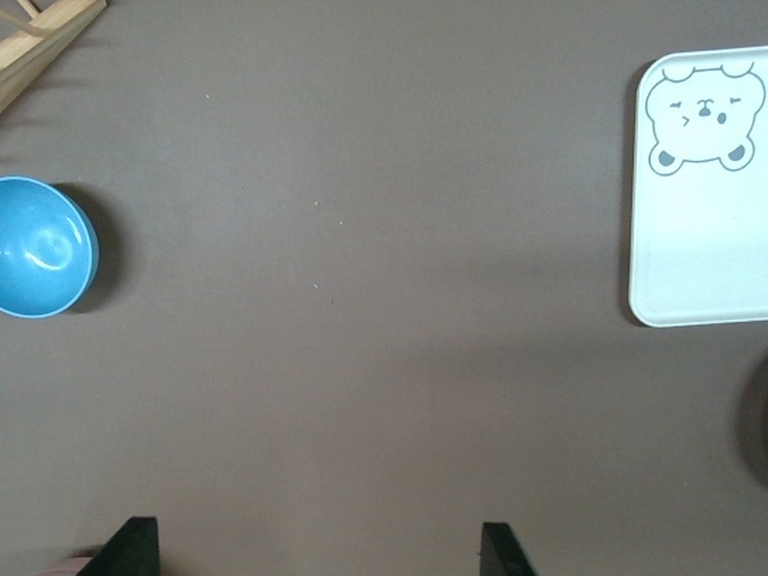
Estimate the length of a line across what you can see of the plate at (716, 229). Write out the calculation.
Real span ≈ 27.0 cm
Edge pixels: (716, 51), (716, 322)
Span in the image = 322 − 51 = 271 px
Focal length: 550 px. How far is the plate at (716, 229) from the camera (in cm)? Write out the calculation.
Depth = focal length × real span ÷ span in the image = 550 × 27.0 ÷ 271 = 54.8 cm
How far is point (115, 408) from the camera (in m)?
0.615
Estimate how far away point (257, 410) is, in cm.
61.3
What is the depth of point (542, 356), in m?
0.596
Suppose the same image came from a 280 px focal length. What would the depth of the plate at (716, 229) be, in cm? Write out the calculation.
Depth = focal length × real span ÷ span in the image = 280 × 27.0 ÷ 271 = 27.9 cm
